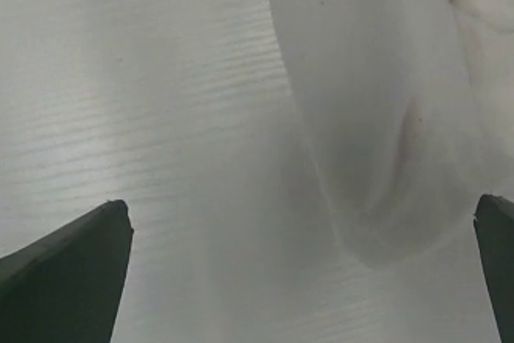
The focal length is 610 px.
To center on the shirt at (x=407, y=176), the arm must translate right.
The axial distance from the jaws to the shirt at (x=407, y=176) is 5.9 centimetres.
